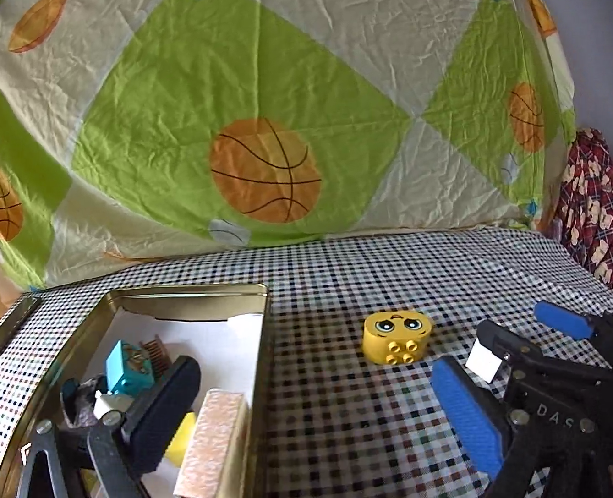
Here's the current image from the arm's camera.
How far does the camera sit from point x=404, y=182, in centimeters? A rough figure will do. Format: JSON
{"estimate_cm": 43}
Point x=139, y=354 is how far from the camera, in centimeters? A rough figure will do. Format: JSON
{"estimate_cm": 20}
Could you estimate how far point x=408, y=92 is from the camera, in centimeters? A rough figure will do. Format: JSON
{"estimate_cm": 37}
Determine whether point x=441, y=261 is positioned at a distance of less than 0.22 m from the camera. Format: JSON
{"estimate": false}
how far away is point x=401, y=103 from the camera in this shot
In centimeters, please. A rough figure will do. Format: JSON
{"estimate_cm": 38}
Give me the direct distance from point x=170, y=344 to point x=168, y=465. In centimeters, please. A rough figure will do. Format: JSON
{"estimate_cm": 13}
